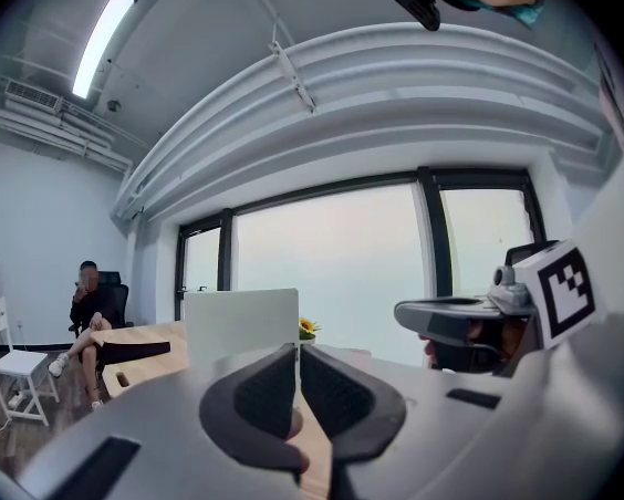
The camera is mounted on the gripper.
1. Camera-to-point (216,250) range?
Point (216,250) is at a depth of 1.63 m.
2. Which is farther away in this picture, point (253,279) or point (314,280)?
Of the two, point (253,279) and point (314,280), the farther is point (253,279).
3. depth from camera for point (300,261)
The distance between the camera and point (300,261) comes out to 1.28 m.
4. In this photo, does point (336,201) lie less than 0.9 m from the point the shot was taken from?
No
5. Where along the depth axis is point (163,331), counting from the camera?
The depth at point (163,331) is 0.77 m.
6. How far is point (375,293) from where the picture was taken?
The distance between the camera and point (375,293) comes out to 1.05 m.
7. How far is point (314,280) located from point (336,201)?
From point (314,280) to point (336,201) it is 0.62 m.
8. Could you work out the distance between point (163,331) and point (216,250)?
The segment joining point (163,331) and point (216,250) has a length of 1.01 m.
